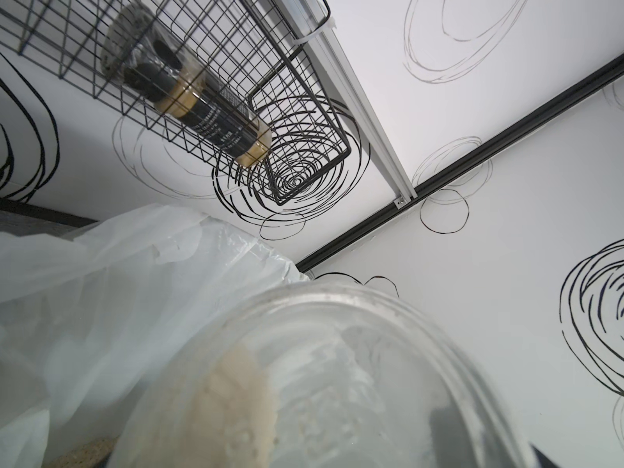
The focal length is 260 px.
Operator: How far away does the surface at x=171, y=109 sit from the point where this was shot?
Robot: 165 mm
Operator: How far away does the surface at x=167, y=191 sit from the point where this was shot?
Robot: 450 mm
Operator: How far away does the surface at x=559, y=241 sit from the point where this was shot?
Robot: 539 mm
